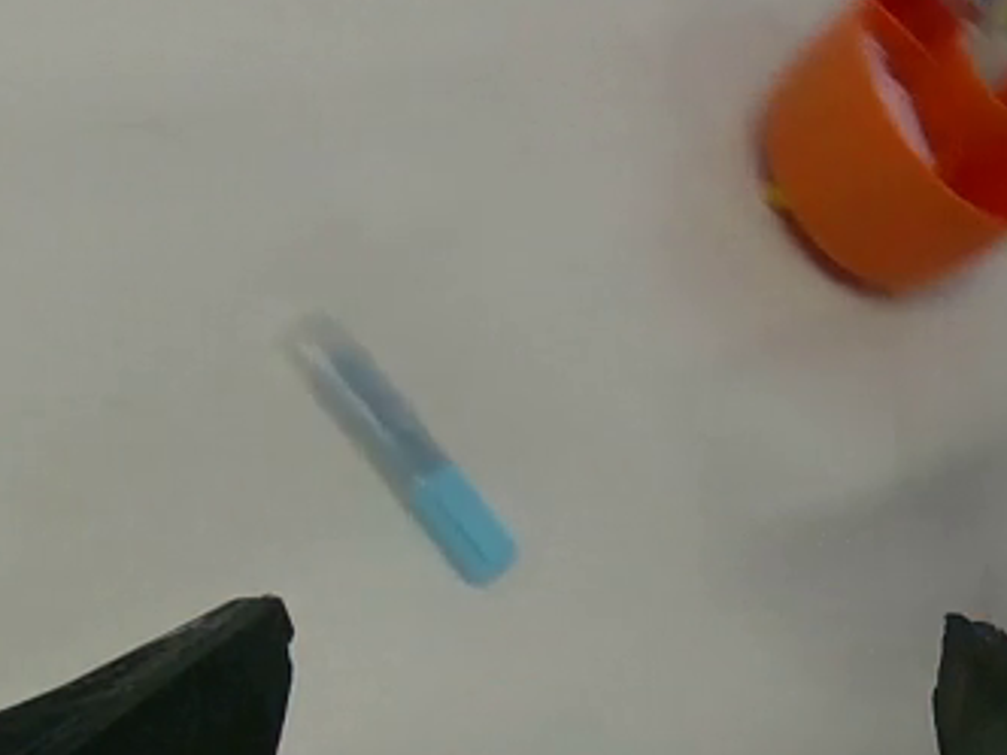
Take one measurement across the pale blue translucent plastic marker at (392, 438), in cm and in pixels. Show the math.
Actual span ≈ 11.8 cm
Edges: (302, 325), (499, 571)
Apparent span = √((499 − 302)² + (571 − 325)²) = 315 px
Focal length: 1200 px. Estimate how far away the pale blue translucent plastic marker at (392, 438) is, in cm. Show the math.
Distance from the camera = focal length × actual span / apparent span = 1200 × 11.8 / 315 = 45.0 cm
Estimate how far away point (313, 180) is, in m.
0.470
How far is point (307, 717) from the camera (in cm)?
40.0
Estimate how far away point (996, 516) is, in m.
0.644
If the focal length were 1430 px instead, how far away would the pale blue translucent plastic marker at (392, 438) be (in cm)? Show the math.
Distance from the camera = focal length × actual span / apparent span = 1430 × 11.8 / 315 = 53.6 cm
